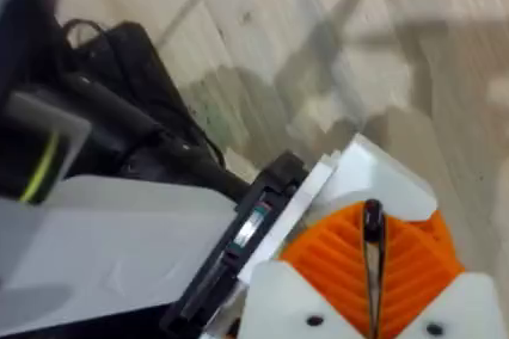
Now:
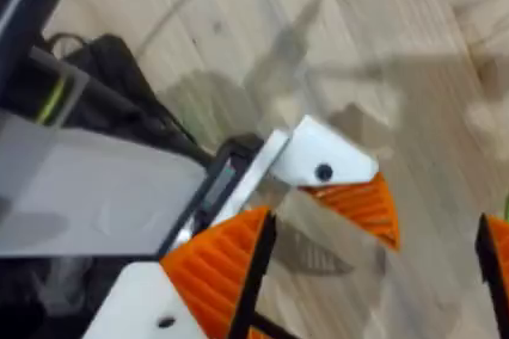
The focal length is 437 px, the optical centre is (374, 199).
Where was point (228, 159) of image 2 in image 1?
[262, 195]
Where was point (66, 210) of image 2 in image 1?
[66, 273]
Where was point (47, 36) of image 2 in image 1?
[62, 22]
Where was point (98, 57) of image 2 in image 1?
[116, 46]
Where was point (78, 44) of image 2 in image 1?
[95, 32]
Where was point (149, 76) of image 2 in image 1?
[171, 69]
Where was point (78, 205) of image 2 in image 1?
[80, 266]
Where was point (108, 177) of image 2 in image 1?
[117, 229]
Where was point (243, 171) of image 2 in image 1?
[280, 210]
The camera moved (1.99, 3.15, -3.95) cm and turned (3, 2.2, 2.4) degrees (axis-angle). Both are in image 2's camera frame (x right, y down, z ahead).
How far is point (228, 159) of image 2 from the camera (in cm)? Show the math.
In image 1: (262, 195)
Lens distortion: small
With the camera's turn undone = (262, 195) rotated by (-3, -2.2, -2.4) degrees = (244, 223)
Disparity in y = 223 − 159 = 64 px
Pixels from centre = 223 − 199 = 24 px
Depth = (focal length × move down − pixels from centre × move ahead) ÷ disparity = (437 × 3.15 − 24 × (-3.95)) ÷ 64 = (1376.55 − (-94.8)) ÷ 64 = 1471.35 ÷ 64 = 23.0 cm
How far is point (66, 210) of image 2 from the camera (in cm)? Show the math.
In image 1: (66, 273)
Lens distortion: small
With the camera's turn undone = (66, 273) rotated by (-3, -2.2, -2.4) degrees = (40, 313)
Disparity in y = 313 − 210 = 103 px
Pixels from centre = 313 − 199 = 114 px
Depth = (focal length × move down − pixels from centre × move ahead) ÷ disparity = (437 × 3.15 − 114 × (-3.95)) ÷ 103 = (1376.55 − (-450.3)) ÷ 103 = 1826.85 ÷ 103 = 17.7 cm
